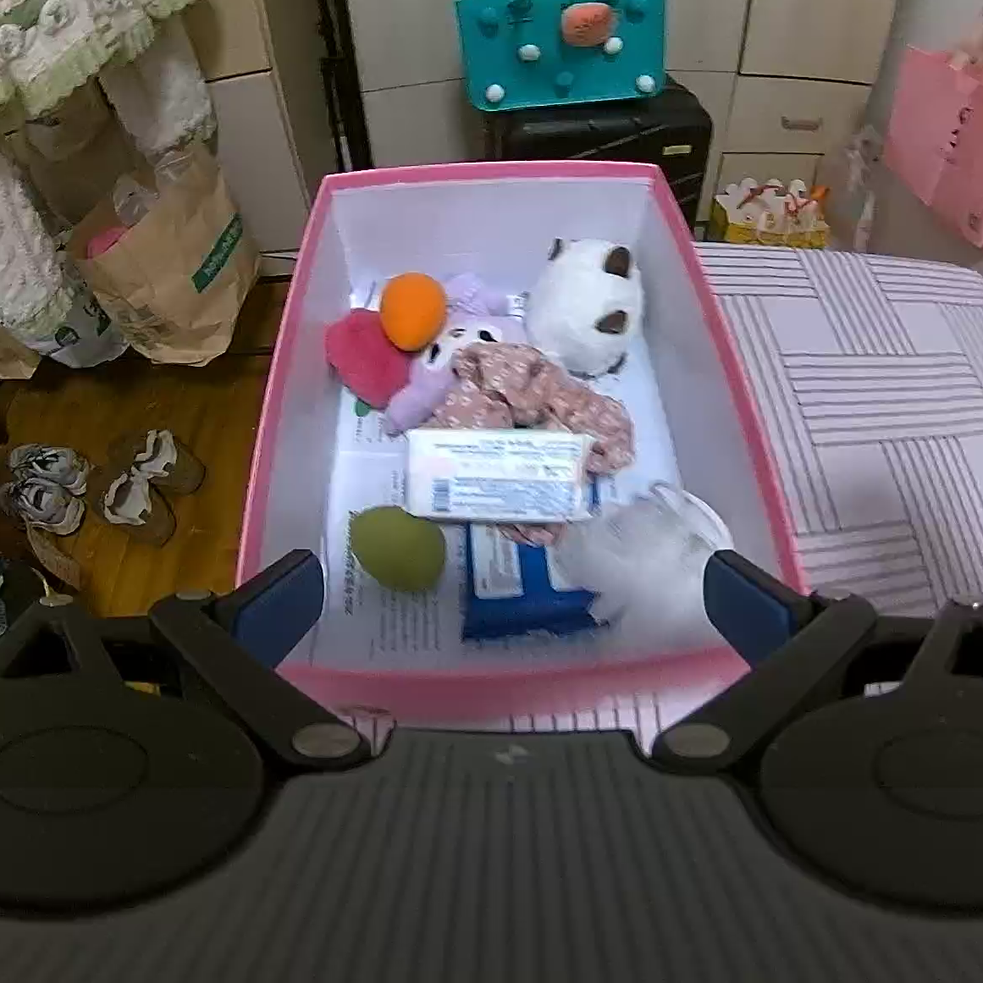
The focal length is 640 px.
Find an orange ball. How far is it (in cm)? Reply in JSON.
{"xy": [412, 298], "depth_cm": 35.2}
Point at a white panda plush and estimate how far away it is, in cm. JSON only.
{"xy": [586, 301], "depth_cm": 35.7}
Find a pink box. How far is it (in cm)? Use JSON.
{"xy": [685, 420], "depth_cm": 34.0}
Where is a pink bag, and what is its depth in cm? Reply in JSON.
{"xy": [958, 141], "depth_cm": 77.9}
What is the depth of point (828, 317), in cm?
43.7
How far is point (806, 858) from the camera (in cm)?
4.1
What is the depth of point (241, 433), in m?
1.17
